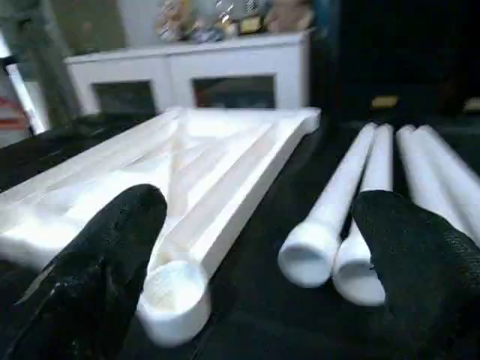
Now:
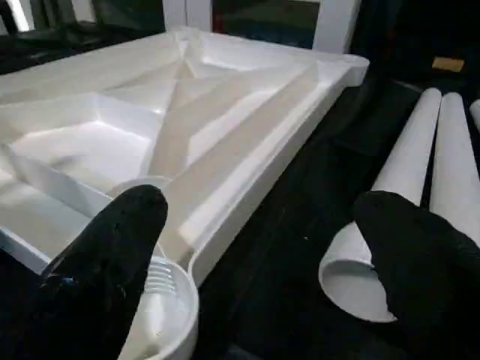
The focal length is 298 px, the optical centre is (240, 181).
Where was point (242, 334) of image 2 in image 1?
[236, 301]
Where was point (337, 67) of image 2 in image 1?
[294, 120]
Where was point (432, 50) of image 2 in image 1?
[371, 93]
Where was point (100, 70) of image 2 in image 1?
[116, 154]
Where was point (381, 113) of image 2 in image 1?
[330, 150]
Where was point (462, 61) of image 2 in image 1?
[395, 98]
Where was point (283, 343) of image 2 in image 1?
[261, 302]
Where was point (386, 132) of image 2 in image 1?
[333, 163]
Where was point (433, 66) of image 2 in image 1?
[373, 104]
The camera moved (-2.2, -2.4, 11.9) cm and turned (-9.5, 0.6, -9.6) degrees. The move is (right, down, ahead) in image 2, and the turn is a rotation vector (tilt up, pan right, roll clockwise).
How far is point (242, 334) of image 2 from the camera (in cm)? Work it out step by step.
In image 1: (236, 301)
Lens distortion: small
Without the rotation = (236, 301) rotated by (9.5, -0.6, 9.6) degrees = (218, 245)
Parallax in y = 245 − 334 = -89 px
Pixels from centre = 245 − 181 = 64 px
Depth = (focal length × move down − pixels from centre × move ahead) ÷ parallax = (298 × (-2.4) − 64 × 11.9) ÷ (-89) = (-715.2 − 761.6) ÷ (-89) = -1476.8 ÷ (-89) = 16.6 cm
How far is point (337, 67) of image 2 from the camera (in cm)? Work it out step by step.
In image 1: (294, 120)
Lens distortion: small
Without the rotation = (294, 120) rotated by (9.5, -0.6, 9.6) degrees = (307, 77)
Parallax in x = 307 − 337 = -30 px
Pixels from centre = 307 − 240 = 67 px
Depth = (focal length × move right − pixels from centre × move ahead) ÷ parallax = (298 × (-2.2) − 67 × 11.9) ÷ (-30) = (-655.6 − 797.3) ÷ (-30) = -1452.9 ÷ (-30) = 48.4 cm
